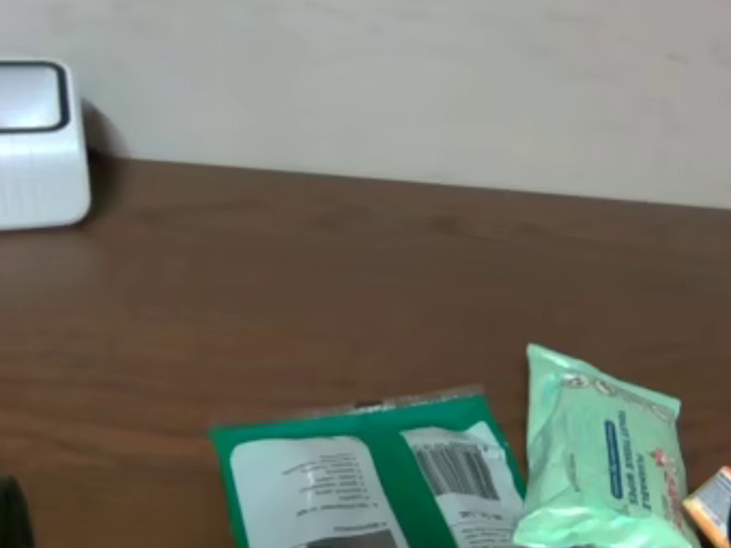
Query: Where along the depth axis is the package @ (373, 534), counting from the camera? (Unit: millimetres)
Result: 263 millimetres
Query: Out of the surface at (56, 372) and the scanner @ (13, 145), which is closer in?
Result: the surface at (56, 372)
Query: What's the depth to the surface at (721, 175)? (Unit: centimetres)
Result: 63.2 centimetres
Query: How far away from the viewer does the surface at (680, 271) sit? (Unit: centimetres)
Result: 53.1 centimetres
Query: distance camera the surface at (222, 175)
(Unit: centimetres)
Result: 59.9 centimetres
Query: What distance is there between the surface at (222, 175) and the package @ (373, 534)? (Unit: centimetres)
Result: 40.3 centimetres
